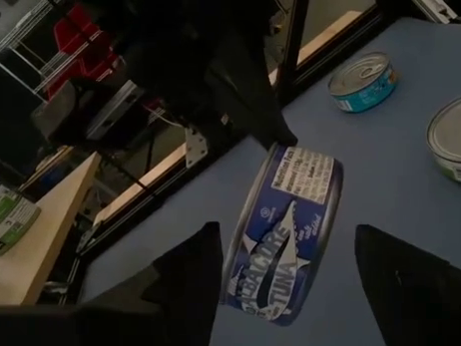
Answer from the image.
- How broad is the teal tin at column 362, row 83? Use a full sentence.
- The real-world width of the teal tin at column 362, row 83 is close to 78 millimeters.
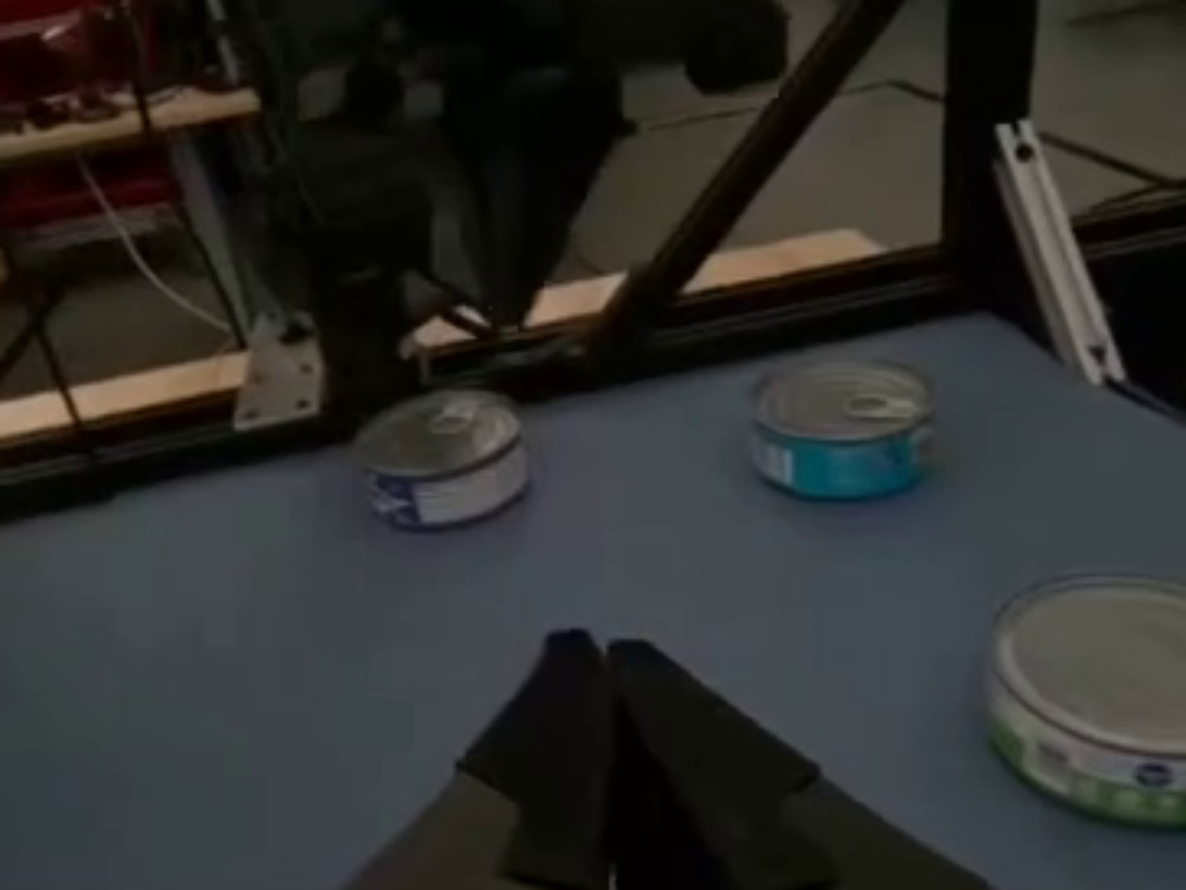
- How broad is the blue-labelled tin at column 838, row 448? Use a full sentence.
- The real-world width of the blue-labelled tin at column 838, row 448 is close to 77 millimeters.
